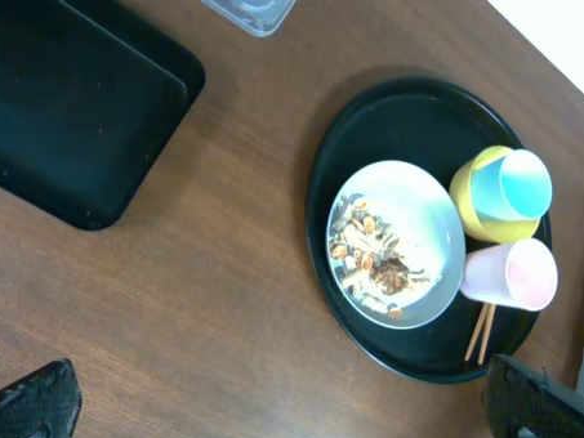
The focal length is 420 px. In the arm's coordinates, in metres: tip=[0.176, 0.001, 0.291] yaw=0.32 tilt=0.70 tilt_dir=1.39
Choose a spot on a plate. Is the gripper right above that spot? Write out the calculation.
Plate: at (400, 197)
Spot straight below the gripper: (153, 313)
Error right in the picture ≈ 0.264 m
Error up in the picture ≈ 0.130 m
Picture right, in the arm's axes = (cos(yaw), sin(yaw)) = (cos(0.32), sin(0.32)) = (0.949, 0.315)
Picture up, in the arm's axes = (-sin(yaw), cos(yaw)) = (-0.315, 0.949)
Move = error right × picture right + error up × picture up = 0.264 × (0.949, 0.315) + 0.130 × (-0.315, 0.949) = (0.210, 0.207) m
Goal = tip + move = (0.176, 0.001) + (0.210, 0.207) = (0.386, 0.208) m
Distance to move = √(0.210² + 0.207²) = 0.295 m
Lined up (within 0.02 m)? 0.295 ≥ 0.02, so no
